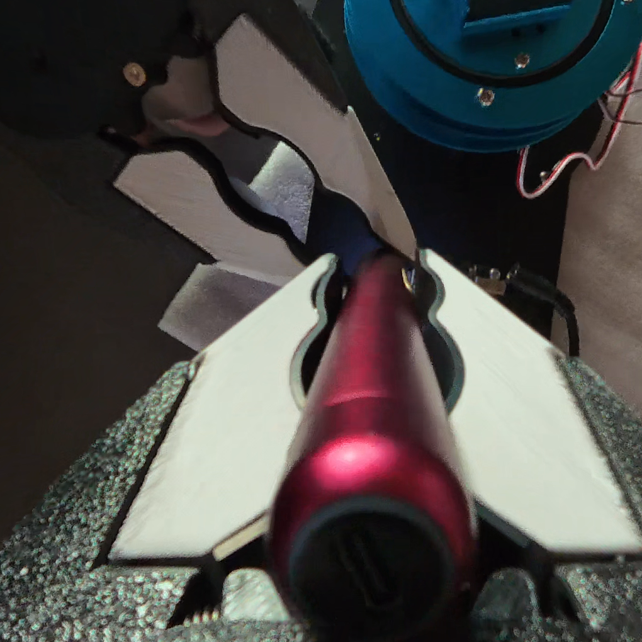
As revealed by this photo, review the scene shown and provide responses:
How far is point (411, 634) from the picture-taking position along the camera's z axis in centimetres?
5.1

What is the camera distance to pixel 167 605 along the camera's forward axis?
61 millimetres

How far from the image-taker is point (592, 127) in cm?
24.9

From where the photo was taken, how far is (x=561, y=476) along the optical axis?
69 mm

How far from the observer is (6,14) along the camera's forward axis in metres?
0.15

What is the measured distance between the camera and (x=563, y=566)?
0.194 feet

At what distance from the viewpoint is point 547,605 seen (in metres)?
0.06

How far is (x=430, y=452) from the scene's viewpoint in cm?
5.4

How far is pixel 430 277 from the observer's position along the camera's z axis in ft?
0.39
